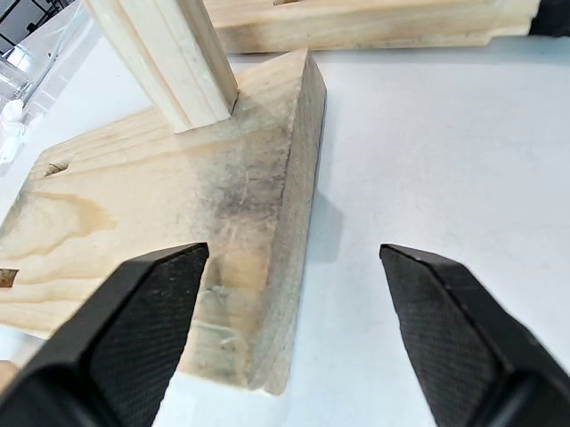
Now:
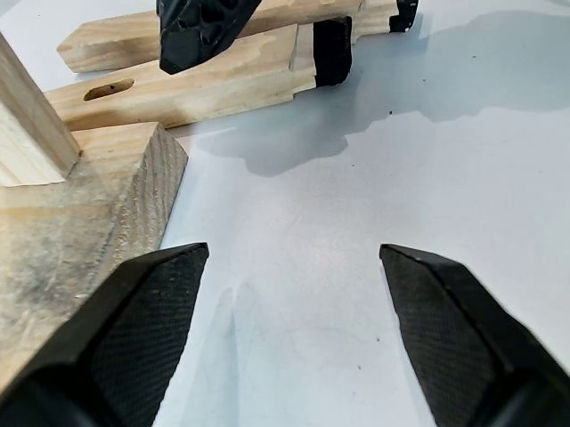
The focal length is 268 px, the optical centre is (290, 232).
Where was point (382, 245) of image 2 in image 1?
on the gripper
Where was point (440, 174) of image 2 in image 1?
out of view
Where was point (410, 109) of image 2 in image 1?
out of view
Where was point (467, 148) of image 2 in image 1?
out of view
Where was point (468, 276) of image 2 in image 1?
on the gripper
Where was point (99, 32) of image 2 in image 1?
out of view
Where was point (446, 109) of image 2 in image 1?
out of view
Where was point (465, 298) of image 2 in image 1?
on the gripper
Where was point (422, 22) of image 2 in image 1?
out of view
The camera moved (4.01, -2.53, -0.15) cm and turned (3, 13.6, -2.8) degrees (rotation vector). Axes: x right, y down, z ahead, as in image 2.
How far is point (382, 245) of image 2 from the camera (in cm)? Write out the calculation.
Same point in image 1: it moves with the camera, so can't triangulate
Estimated depth ≈ 10.3 cm
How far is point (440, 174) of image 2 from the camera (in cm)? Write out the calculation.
Same point in image 1: out of view, so can't triangulate
Estimated depth ≈ 11.8 cm
